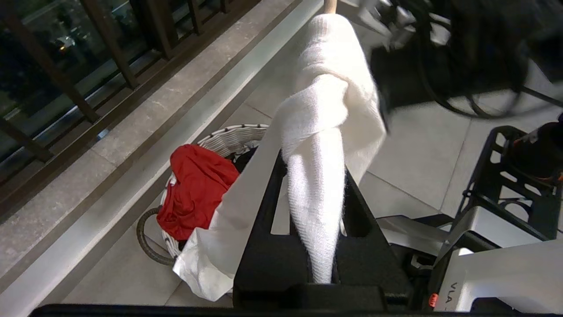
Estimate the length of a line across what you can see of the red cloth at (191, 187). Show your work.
Actual size ≈ 19.6 cm
Endpoints: (166, 231), (212, 151)
Apparent size = √((212 - 166)² + (231 - 151)²) = 92 px
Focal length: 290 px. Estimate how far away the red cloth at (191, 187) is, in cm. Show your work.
Distance from the camera = focal length · actual size / apparent size = 290 · 19.6 / 92 = 61.8 cm
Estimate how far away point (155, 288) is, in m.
0.843
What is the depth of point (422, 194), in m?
1.044
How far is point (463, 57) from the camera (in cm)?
27.0
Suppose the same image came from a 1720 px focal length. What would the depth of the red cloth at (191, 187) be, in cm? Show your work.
Distance from the camera = focal length · actual size / apparent size = 1720 · 19.6 / 92 = 366.4 cm
